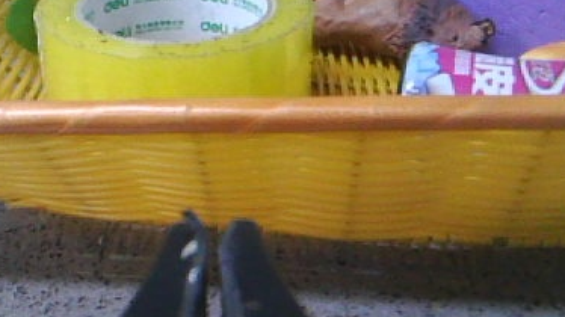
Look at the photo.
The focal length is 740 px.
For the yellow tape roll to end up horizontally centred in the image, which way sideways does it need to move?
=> right
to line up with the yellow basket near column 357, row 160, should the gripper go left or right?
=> right
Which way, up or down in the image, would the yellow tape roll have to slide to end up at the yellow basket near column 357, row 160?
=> down
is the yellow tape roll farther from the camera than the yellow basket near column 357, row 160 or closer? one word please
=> farther
